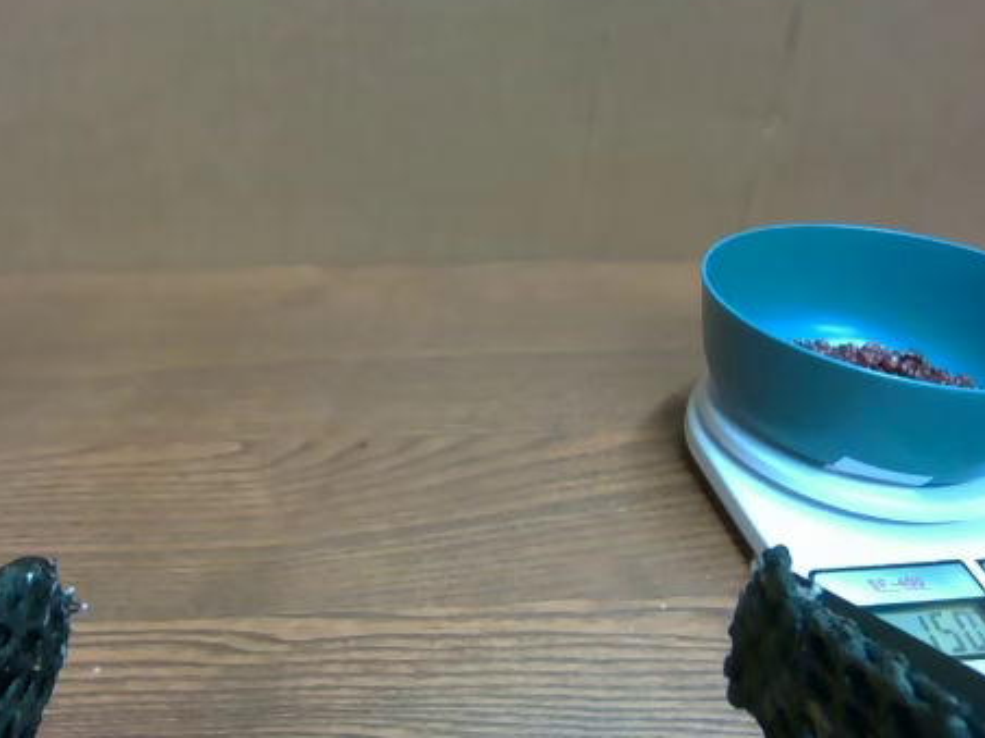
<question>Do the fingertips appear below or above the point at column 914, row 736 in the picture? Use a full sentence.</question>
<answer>In the picture, the fingertips are above the point at column 914, row 736.</answer>
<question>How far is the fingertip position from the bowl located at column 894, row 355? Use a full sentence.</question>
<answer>The distance separating the bowl located at column 894, row 355 from the fingertips is 0.39 metres.</answer>
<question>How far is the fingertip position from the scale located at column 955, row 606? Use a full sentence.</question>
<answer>The distance separating the scale located at column 955, row 606 from the fingertips is 0.29 metres.</answer>
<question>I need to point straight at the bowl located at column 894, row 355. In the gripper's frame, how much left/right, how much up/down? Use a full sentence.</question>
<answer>In the tool frame, pointing the fingers straight at the bowl located at column 894, row 355 calls for a shift of 0.26 metres right and 0.10 metres down.</answer>
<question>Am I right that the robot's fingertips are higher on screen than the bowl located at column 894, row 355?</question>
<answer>No.</answer>
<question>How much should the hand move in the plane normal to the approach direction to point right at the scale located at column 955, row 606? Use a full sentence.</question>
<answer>In the gripper's own frame, pointing the fingers straight at the scale located at column 955, row 606 calls for a shift of 0.21 metres right and 0.14 metres down.</answer>
